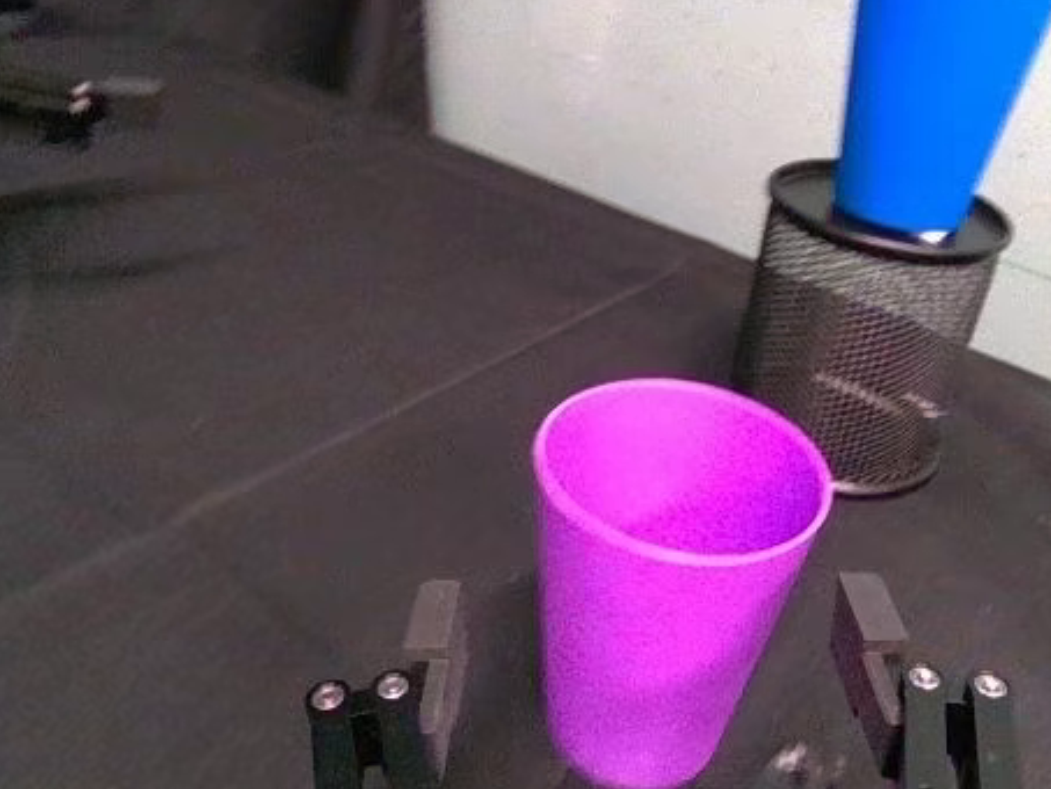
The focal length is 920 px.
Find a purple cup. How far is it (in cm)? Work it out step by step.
Position in the image: (685, 502)
Opposite edges: (554, 740), (722, 391)
Span in the image = √((722 − 554)² + (740 − 391)²) = 387 px
True span ≈ 9.2 cm
Distance from the camera = focal length × true span ÷ span in the image = 920 × 9.2 ÷ 387 = 21.9 cm
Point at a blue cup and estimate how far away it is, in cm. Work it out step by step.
Position in the image: (947, 33)
Opposite edges: (850, 85), (1010, 109)
Span in the image = √((1010 − 850)² + (109 − 85)²) = 162 px
True span ≈ 4.9 cm
Distance from the camera = focal length × true span ÷ span in the image = 920 × 4.9 ÷ 162 = 27.8 cm
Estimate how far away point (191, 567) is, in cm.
25.6
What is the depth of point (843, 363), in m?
0.305
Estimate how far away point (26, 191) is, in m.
0.477
